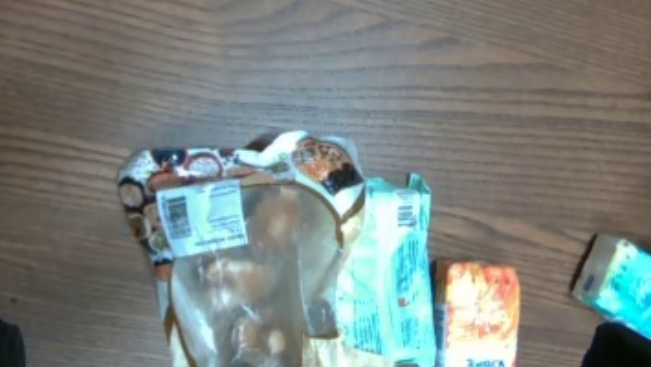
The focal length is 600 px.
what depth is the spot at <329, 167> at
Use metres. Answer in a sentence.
The depth of the spot at <329, 167> is 0.350 metres.
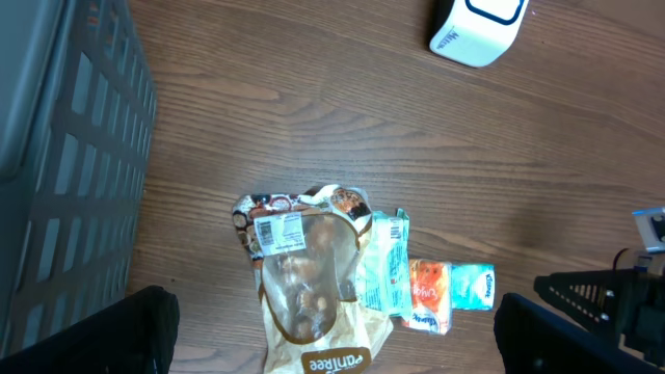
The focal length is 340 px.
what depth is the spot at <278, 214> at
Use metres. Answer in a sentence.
The depth of the spot at <278, 214> is 0.342 metres.
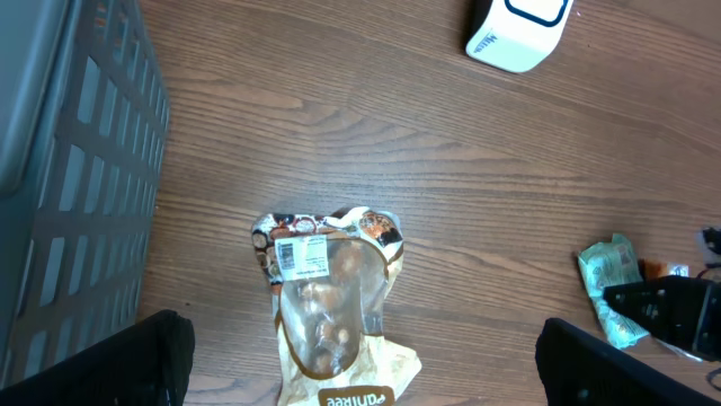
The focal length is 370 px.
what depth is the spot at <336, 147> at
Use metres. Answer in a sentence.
The depth of the spot at <336, 147> is 0.388 metres.
